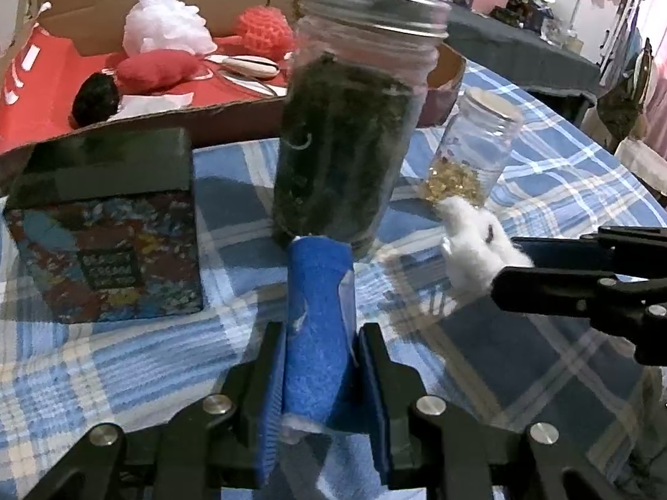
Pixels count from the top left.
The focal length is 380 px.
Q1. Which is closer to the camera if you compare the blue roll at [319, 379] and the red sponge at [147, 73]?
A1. blue roll

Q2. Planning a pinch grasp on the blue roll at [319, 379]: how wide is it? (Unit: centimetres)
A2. 2.2

